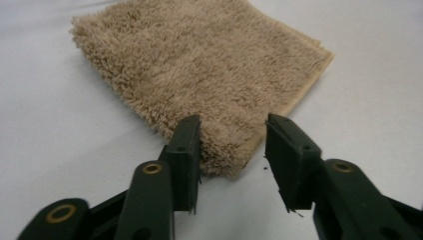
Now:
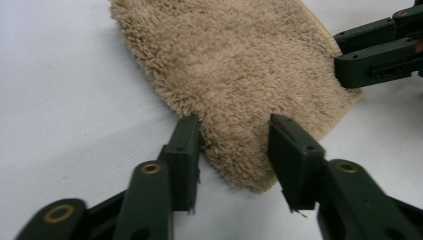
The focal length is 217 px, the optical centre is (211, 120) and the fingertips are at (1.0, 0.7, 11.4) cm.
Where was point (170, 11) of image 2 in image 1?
[128, 30]
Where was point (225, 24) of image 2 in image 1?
[182, 30]
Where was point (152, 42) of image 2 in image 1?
[116, 61]
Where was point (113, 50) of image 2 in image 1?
[81, 74]
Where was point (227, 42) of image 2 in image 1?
[186, 47]
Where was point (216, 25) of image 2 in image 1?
[174, 33]
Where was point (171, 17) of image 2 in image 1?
[130, 35]
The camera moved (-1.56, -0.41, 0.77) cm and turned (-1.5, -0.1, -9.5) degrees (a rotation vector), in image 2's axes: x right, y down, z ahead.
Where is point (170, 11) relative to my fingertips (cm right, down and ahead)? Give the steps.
Match in image 1: (128, 30)
Lens distortion: small
With the camera's turn undone = (128, 30) rotated by (1.5, 0.1, 9.5) degrees = (144, 11)
Disparity in x = 144 - 170 = -26 px
Pixels from centre = 144 - 211 = -67 px
Depth = (focal length * move right - pixels from centre * move ahead) / disparity = (217 * (-1.56) - (-67) * 0.77) / (-26) = (-338.52 - (-51.59)) / (-26) = -286.93 / (-26) = 11.0 cm
Right of the camera = (x - centre x) * depth / focal length = (170 - 211) * 11.0 / 217 = -2.1 cm
Down from the camera = (y - centre y) * depth / focal length = (11 - 120) * 11.0 / 217 = -5.5 cm
From the fingertips = (right, down, depth) - fingertips = (-2.1, -5.5, 11.0) - (1.0, 0.7, 11.4) = (-3.1, -6.2, -0.4) cm
Between the fingers? no
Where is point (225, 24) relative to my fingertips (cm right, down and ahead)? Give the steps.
Match in image 1: (182, 30)
Lens distortion: small
With the camera's turn undone = (182, 30) rotated by (1.5, 0.1, 9.5) degrees = (198, 20)
Disparity in x = 198 - 225 = -27 px
Pixels from centre = 198 - 211 = -13 px
Depth = (focal length * move right - pixels from centre * move ahead) / disparity = (217 * (-1.56) - (-13) * 0.77) / (-27) = (-338.52 - (-10.01)) / (-27) = -328.51 / (-27) = 12.2 cm
Right of the camera = (x - centre x) * depth / focal length = (225 - 211) * 12.2 / 217 = 0.8 cm
Down from the camera = (y - centre y) * depth / focal length = (24 - 120) * 12.2 / 217 = -5.4 cm
From the fingertips = (right, down, depth) - fingertips = (0.8, -5.4, 12.2) - (1.0, 0.7, 11.4) = (-0.2, -6.1, 0.8) cm
Between the fingers? no
